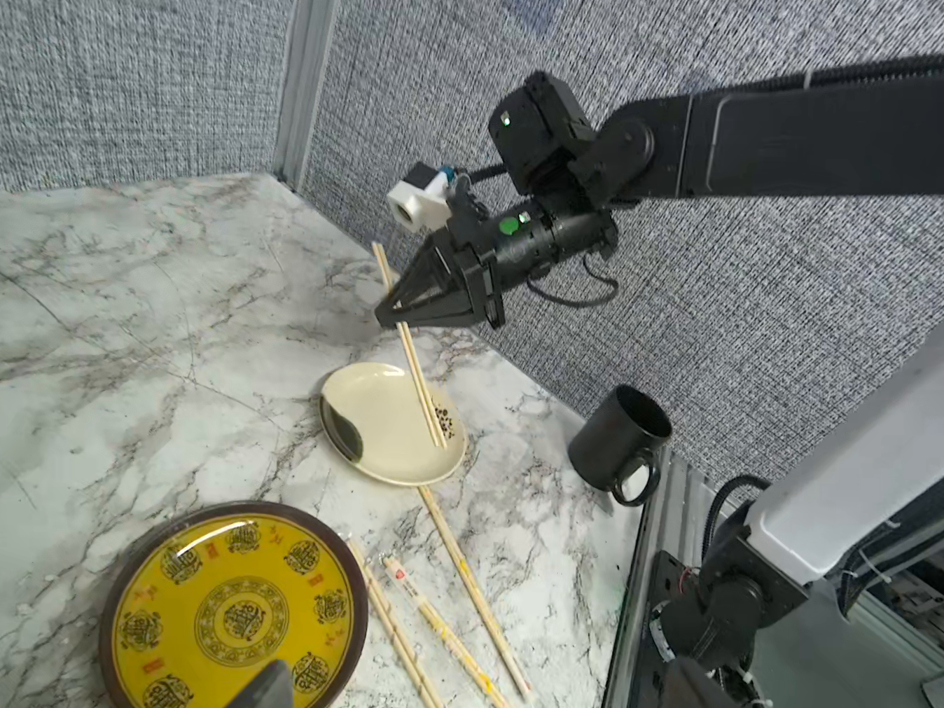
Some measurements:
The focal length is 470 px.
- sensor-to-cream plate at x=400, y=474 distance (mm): 431
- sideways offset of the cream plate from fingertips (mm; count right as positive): -64
